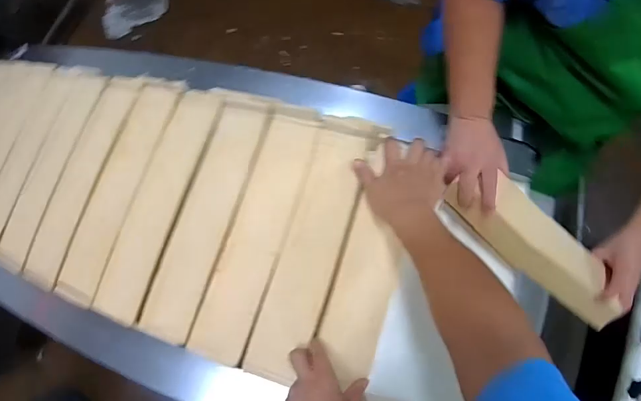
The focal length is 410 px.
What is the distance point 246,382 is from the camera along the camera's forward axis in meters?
0.49

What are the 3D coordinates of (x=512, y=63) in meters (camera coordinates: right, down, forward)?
(0.289, -0.208, 0.540)

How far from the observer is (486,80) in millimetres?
523

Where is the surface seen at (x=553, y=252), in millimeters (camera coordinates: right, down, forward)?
(337, 72, 515)

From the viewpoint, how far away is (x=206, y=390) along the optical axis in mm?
497

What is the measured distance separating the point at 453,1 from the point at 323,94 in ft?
0.85

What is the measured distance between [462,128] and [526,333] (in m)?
0.33

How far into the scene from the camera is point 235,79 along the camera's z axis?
658 millimetres

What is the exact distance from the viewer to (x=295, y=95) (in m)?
0.63

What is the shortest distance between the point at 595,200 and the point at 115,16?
2.75 m

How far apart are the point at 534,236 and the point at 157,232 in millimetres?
538

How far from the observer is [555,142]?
71.2 cm

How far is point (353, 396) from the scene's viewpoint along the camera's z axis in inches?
17.71

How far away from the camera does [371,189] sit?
54.6 cm

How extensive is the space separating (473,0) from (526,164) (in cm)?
28.8

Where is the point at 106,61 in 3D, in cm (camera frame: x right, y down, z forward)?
(-41.5, -27.7, 68.6)

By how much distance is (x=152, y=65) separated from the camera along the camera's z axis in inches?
26.72

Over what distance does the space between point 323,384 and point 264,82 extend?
1.561 feet
